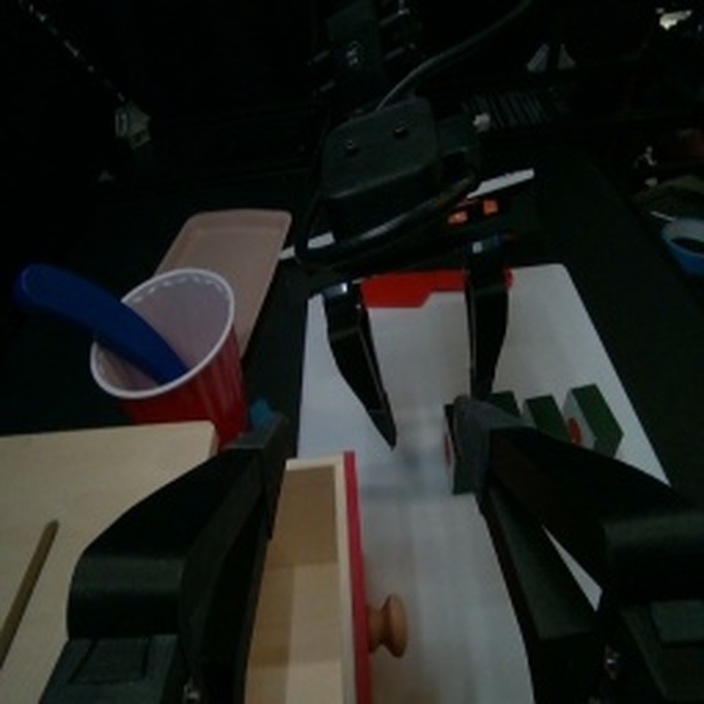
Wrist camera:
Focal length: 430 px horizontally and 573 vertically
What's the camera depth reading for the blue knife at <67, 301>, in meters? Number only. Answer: 0.248
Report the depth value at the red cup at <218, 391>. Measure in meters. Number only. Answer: 0.272
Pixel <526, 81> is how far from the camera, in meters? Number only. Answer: 0.662
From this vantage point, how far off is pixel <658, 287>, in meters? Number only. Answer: 0.388
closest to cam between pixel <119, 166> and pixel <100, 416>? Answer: pixel <100, 416>
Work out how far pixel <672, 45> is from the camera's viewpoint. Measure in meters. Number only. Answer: 0.618
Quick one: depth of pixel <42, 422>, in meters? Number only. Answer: 0.382
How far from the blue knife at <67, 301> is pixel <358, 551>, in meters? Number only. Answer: 0.202
